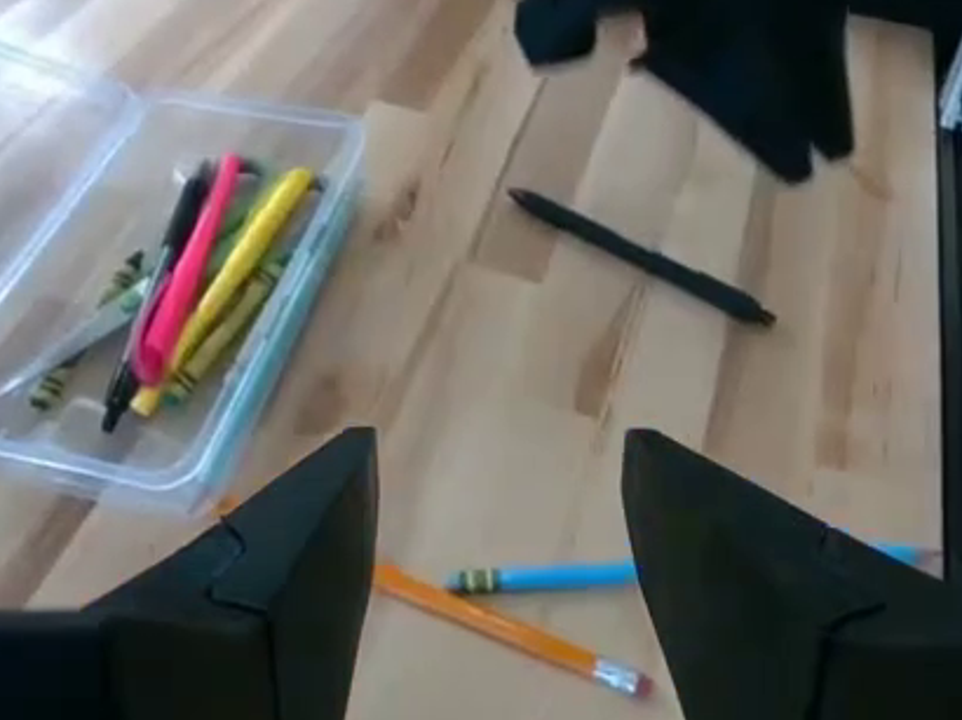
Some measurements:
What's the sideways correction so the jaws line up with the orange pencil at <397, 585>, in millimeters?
Left 27 millimeters

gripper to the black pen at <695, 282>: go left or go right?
Right

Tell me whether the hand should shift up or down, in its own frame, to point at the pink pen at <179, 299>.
Down

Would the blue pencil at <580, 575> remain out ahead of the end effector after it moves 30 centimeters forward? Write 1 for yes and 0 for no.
0

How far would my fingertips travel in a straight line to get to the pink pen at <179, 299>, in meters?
Around 0.257 meters

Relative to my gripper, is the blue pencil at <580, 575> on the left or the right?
Right

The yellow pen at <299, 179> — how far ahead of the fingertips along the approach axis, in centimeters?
Around 28.5 centimeters

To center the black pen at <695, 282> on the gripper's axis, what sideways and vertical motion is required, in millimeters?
Right 109 millimeters, down 43 millimeters

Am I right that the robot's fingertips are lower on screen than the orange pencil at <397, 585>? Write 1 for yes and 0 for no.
0

